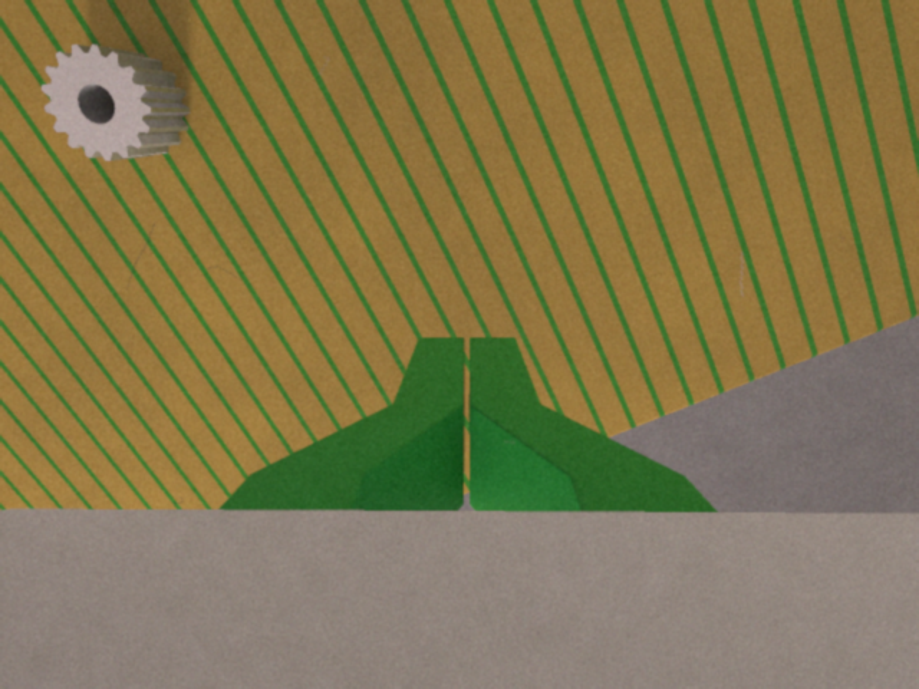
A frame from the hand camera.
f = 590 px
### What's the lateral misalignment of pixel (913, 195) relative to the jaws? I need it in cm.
right by 14 centimeters

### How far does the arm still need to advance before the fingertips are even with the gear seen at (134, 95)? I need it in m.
0.05 meters

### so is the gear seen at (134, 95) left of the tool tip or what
yep

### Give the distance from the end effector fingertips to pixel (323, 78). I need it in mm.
105 millimeters

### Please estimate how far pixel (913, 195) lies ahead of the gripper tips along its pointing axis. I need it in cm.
7 centimeters

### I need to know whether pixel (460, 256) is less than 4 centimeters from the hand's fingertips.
nope

